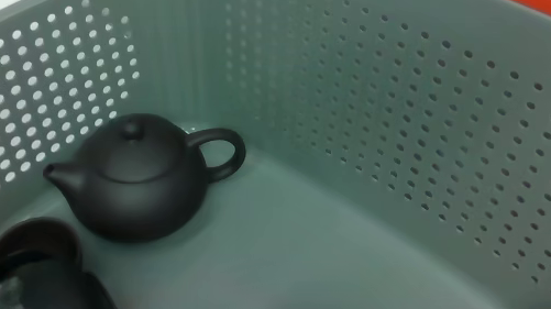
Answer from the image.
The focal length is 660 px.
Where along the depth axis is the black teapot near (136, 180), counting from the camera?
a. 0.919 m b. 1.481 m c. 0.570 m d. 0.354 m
d
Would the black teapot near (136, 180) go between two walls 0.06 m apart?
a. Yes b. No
b
